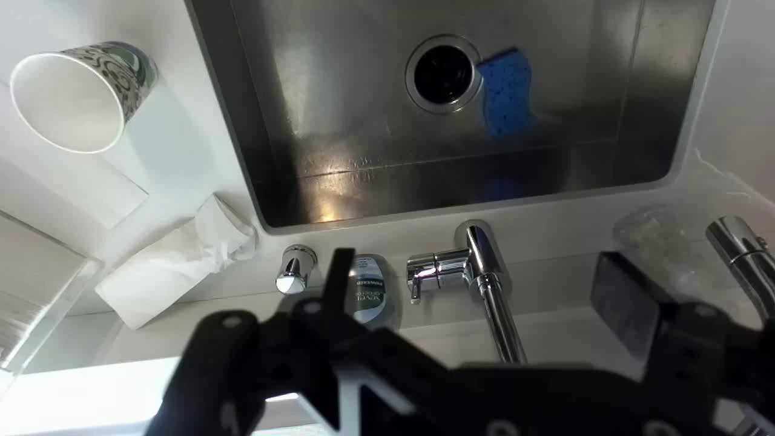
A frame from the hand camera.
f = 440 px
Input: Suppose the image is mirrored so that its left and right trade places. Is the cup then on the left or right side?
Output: Right.
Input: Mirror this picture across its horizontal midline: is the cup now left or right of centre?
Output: Left.
